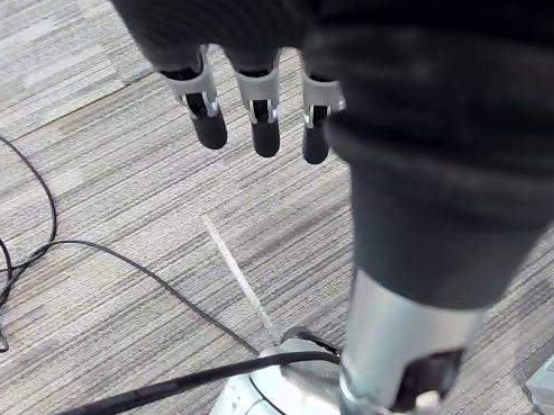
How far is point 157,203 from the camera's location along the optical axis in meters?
0.583

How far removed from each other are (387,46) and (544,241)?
62.8 cm

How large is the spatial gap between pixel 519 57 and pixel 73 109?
0.757m

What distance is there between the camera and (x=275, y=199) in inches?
22.34

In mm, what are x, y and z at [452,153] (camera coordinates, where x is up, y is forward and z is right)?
(7, 45, 24)

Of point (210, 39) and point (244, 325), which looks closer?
point (210, 39)

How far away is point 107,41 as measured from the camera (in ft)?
2.323

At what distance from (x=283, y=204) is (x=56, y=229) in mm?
371

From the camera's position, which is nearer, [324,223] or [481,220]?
[481,220]

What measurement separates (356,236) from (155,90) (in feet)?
2.235

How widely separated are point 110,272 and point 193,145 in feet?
0.815

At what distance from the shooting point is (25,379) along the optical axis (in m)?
0.501

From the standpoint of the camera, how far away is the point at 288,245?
539mm

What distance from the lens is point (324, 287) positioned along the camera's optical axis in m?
0.513

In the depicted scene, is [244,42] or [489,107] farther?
[244,42]

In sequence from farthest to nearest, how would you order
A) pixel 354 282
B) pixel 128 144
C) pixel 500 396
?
pixel 128 144
pixel 500 396
pixel 354 282

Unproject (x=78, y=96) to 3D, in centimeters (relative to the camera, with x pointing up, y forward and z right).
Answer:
(20.6, 66.9, -37.0)

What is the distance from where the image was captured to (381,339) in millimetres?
66

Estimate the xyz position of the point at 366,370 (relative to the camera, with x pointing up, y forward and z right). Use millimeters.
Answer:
(-36, 73, 20)

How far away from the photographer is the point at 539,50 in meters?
0.038

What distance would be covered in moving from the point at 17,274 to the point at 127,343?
21.4cm

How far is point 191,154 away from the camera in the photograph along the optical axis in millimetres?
608

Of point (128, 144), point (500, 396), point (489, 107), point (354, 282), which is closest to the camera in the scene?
point (489, 107)
